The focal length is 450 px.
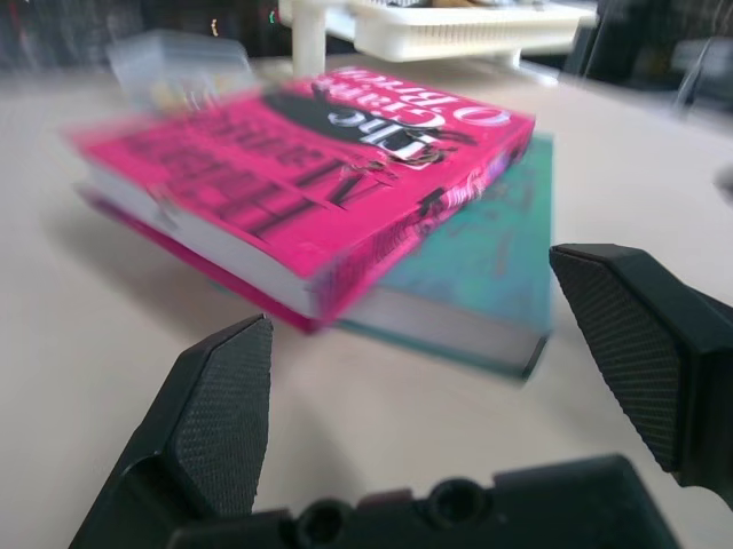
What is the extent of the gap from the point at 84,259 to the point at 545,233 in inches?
9.03

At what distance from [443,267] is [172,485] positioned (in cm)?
14.6

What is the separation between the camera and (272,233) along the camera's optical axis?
0.516ft

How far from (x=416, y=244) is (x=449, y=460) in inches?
3.53

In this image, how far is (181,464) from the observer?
64 millimetres

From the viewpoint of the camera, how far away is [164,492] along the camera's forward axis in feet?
0.210

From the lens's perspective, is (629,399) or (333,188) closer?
(629,399)

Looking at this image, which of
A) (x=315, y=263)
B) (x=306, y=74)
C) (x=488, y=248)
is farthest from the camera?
(x=306, y=74)

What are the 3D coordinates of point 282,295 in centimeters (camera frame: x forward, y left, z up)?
(15.5, 2.9, -0.6)

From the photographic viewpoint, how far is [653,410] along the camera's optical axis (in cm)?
7.1

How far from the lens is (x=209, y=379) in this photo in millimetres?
76

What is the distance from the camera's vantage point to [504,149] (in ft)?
0.824

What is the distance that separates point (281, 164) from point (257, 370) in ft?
0.408

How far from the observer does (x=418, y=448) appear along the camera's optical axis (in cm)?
15.7

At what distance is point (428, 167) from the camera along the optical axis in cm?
21.5

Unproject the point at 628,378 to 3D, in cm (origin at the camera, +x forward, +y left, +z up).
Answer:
(7.8, -4.5, -1.8)

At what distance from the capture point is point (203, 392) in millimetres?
73

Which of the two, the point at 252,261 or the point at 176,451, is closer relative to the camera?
the point at 176,451

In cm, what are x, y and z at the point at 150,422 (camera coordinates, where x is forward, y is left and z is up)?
(6.7, 3.3, -2.2)

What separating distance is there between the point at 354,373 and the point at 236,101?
17.7cm

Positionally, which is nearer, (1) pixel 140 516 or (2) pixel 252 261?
(1) pixel 140 516

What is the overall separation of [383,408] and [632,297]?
0.361 feet

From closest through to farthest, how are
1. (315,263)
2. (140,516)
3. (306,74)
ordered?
(140,516), (315,263), (306,74)
